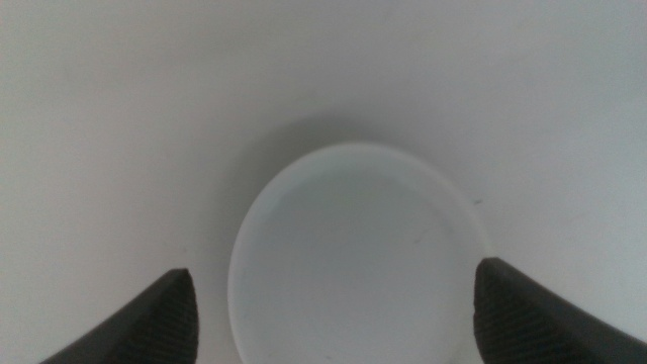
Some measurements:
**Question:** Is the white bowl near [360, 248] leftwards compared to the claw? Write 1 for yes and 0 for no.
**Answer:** 0

